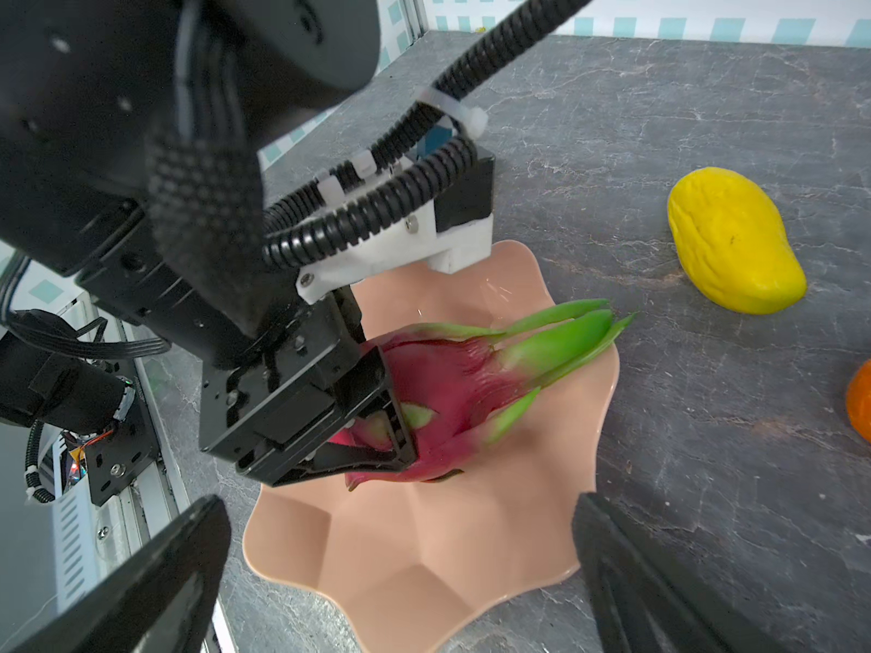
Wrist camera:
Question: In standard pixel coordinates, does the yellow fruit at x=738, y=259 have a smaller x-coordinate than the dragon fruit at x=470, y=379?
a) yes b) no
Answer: b)

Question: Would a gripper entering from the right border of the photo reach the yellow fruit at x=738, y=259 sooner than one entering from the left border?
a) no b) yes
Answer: b)

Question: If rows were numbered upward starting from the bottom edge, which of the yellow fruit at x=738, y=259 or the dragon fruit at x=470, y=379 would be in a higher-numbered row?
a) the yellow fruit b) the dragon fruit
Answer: a)

